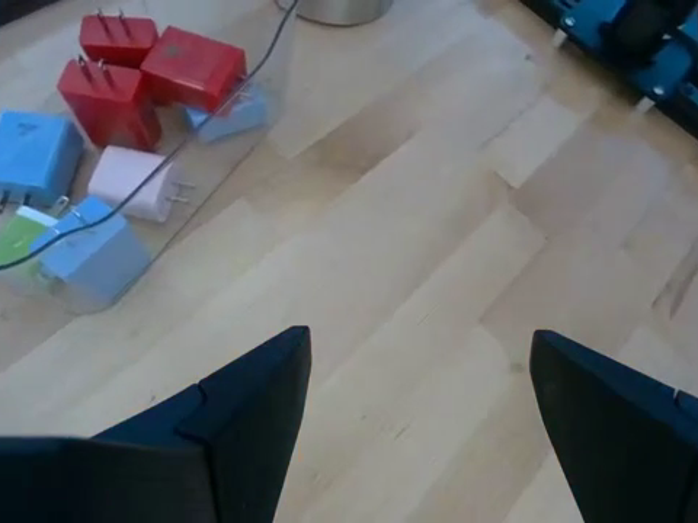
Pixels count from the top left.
With pixel rows counted downward from the top edge, which has the smaller row number, the blue block at (29, 157) or the red plug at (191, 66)? Return JSON. -> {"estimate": "the red plug"}
Would someone who claims the red plug lies right of the image centre be mistaken? Return JSON. -> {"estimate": "yes"}
If the blue block at (29, 157) should be pushed away from the red plug, do the fingers go on its left or right side in the camera image? Return JSON. -> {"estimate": "right"}
